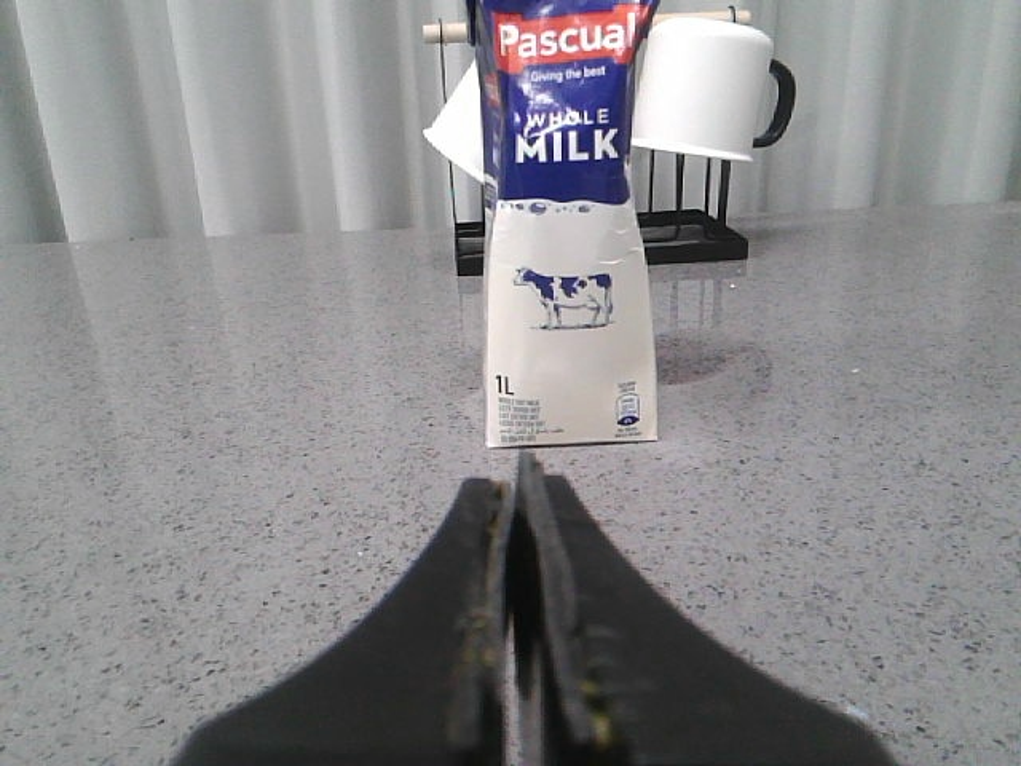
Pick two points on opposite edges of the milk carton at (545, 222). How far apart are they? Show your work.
Actual size ≈ 5.6 cm
Endpoints: (488, 223), (634, 222)
Apparent size = sqrt((634 - 488)^2 + (223 - 222)^2) = 146 px
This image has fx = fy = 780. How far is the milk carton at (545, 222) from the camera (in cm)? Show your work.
Depth = focal length * actual size / apparent size = 780 * 5.6 / 146 = 29.9 cm
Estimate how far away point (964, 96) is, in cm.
75.2
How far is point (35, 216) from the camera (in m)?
0.778
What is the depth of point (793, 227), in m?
0.710
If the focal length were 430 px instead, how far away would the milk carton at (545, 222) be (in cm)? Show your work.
Depth = focal length * actual size / apparent size = 430 * 5.6 / 146 = 16.5 cm
